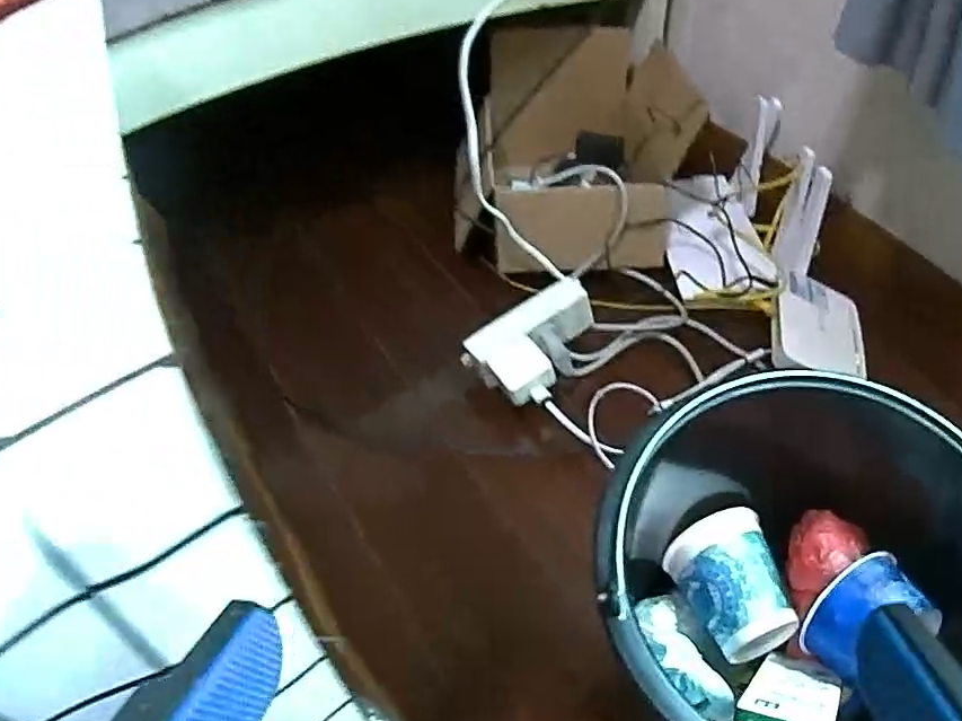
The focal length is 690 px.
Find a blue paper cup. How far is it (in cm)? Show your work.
Pixel: (723, 565)
Edges: (688, 609), (776, 565)
Apparent size = √((776 − 688)² + (609 − 565)²) = 98 px
Real size ≈ 6.3 cm
Depth = focal length × real size / apparent size = 690 × 6.3 / 98 = 44.4 cm
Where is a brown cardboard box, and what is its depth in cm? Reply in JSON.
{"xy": [554, 81], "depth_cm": 85.9}
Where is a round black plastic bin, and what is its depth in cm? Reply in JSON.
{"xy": [785, 442], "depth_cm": 41.1}
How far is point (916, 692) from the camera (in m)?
0.086
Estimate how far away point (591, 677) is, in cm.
50.2
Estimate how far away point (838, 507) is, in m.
0.433
